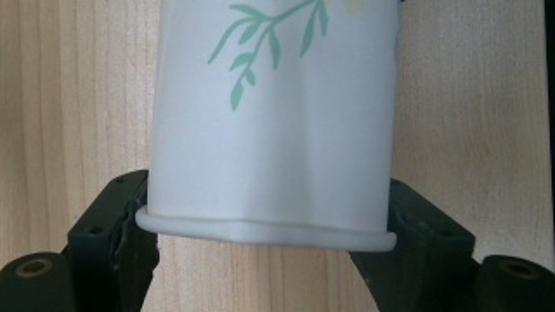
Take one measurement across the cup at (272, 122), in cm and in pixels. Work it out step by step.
Physical size ≈ 4.9 cm
Edge pixels: (153, 120), (392, 124)
Apparent size = √((392 − 153)² + (124 − 120)²) = 239 px
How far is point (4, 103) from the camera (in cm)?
18.5
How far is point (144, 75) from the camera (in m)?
0.175
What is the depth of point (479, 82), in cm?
15.4
